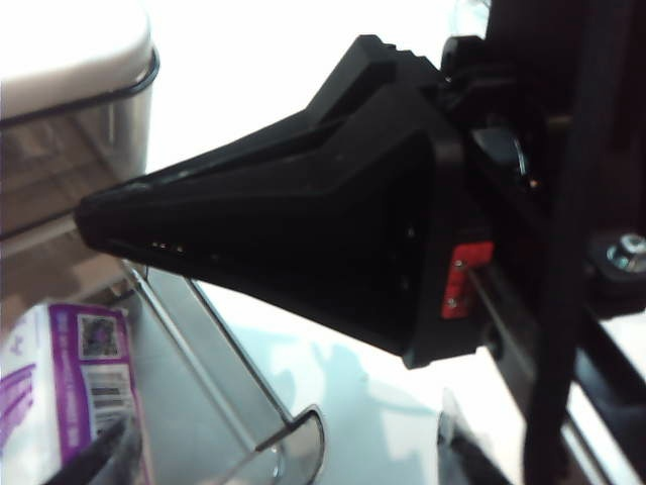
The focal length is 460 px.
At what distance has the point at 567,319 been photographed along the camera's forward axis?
7.7 cm

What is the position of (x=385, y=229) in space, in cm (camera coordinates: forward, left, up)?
(11.2, -1.3, 0.3)

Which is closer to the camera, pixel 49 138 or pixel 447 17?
pixel 49 138

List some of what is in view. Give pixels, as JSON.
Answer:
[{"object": "pack", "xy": [71, 394]}]

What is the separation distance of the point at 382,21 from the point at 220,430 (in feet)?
1.32

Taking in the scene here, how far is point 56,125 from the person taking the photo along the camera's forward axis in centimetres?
10.7

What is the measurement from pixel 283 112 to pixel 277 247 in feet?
0.82

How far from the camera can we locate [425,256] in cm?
9.1

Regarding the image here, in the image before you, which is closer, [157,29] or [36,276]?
[36,276]

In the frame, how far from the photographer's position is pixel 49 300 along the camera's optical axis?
0.16 m

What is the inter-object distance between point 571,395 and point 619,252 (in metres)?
0.04

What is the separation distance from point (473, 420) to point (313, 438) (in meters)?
0.10

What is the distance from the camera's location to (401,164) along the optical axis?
0.09 meters

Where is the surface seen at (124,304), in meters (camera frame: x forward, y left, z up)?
(0.210, 0.094, -0.028)

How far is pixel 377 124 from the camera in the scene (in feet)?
0.30

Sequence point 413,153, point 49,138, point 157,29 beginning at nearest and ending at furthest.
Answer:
point 413,153
point 49,138
point 157,29

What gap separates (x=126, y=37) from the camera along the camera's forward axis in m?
0.10

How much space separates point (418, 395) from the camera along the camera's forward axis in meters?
0.26
